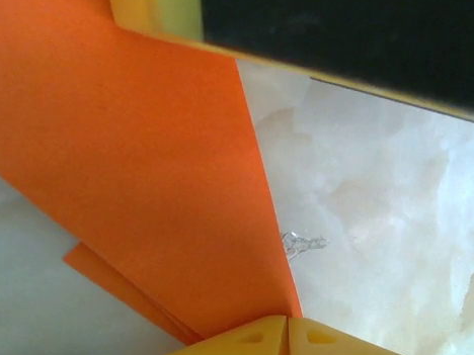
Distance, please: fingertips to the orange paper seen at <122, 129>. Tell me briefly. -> About 0.059 meters from the orange paper seen at <122, 129>.
